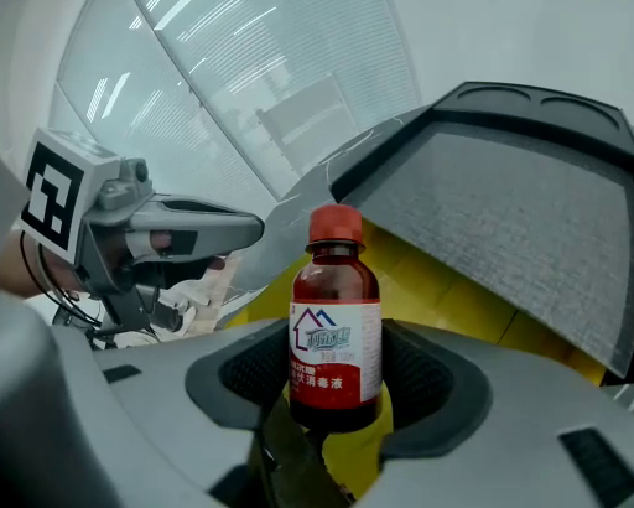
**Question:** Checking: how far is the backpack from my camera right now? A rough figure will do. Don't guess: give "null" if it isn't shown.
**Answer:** null

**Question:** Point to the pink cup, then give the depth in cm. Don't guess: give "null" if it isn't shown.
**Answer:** null

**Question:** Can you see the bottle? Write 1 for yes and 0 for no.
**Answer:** 1

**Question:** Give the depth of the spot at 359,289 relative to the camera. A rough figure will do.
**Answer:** Roughly 8 centimeters.

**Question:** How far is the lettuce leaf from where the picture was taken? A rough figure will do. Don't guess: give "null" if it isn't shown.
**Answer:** null

